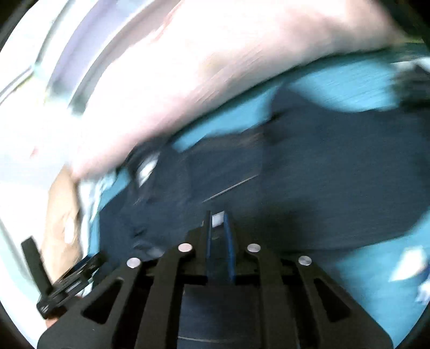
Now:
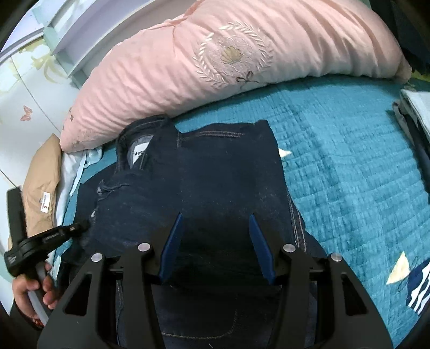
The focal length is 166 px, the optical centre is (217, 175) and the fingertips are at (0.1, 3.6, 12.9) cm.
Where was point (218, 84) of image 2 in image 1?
[210, 93]
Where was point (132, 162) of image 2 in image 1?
[142, 183]
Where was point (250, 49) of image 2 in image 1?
[235, 50]
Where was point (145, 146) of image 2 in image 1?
[153, 165]
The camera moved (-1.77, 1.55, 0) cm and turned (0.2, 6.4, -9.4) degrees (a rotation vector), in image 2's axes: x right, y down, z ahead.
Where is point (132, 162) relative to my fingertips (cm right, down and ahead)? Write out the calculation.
Match in image 1: (142, 183)
Lens distortion: too large to triangulate
Depth ≈ 28.8 cm
Right of the camera ≈ -16.4 cm
Down from the camera ≈ -2.5 cm
Offset = (right, down, depth) - fingertips = (-16.4, -2.5, 28.8) - (0.1, 3.6, 12.9) = (-16.5, -6.1, 15.9) cm
Would closing now pinch that exact spot? no
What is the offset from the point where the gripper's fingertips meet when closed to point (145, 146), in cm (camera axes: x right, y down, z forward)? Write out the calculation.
Match in image 1: (153, 165)
Lens distortion: too large to triangulate
Depth ≈ 29.4 cm
Right of the camera ≈ -13.8 cm
Down from the camera ≈ -5.7 cm
Offset = (right, down, depth) - fingertips = (-13.8, -5.7, 29.4) - (0.1, 3.6, 12.9) = (-13.9, -9.3, 16.5) cm
Would closing now pinch that exact spot? no
